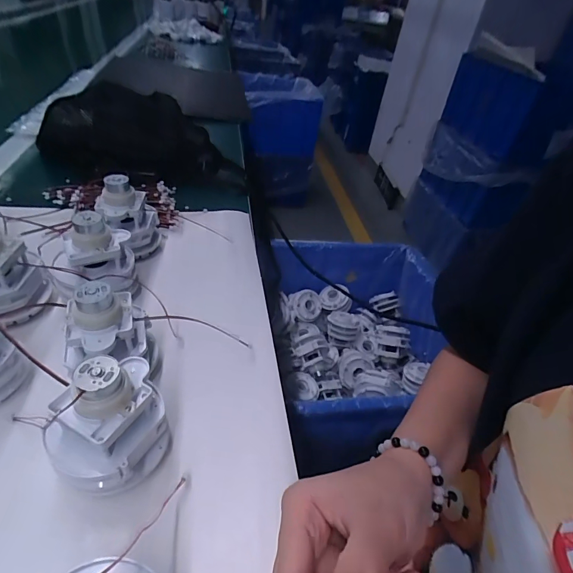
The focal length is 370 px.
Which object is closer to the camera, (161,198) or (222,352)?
(222,352)

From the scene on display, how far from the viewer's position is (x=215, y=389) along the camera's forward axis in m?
0.303

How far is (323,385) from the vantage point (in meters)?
0.735

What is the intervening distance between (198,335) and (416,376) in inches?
19.85

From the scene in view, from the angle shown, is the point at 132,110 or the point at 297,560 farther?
the point at 132,110

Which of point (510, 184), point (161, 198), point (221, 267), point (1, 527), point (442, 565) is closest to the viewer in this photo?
point (1, 527)

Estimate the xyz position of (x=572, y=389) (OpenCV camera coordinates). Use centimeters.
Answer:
(14.8, 5.3, 19.2)

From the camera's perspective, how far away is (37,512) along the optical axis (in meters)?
0.229

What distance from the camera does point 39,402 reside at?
26.9cm

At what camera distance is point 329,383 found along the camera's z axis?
0.741 meters

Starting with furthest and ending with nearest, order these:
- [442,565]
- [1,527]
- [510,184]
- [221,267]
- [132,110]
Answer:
[510,184] → [132,110] → [221,267] → [442,565] → [1,527]

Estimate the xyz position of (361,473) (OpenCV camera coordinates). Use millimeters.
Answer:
(41, 102, 202)

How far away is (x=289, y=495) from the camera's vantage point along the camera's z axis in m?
0.202

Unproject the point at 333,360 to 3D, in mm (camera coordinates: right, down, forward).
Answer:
(97, 153, 768)

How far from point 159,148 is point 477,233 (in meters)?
1.511

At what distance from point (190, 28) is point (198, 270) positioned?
1.645m

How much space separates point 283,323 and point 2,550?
1.907 ft

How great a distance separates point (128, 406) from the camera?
0.718 feet

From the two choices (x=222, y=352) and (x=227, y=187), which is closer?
(x=222, y=352)

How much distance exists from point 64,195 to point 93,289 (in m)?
0.299

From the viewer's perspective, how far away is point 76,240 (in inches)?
12.69

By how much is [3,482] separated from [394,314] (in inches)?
30.72

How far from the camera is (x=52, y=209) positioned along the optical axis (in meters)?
0.461
